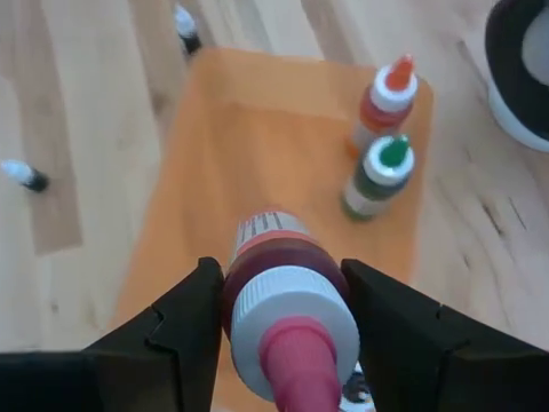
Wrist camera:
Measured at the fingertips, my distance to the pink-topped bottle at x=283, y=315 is 1.3 in.
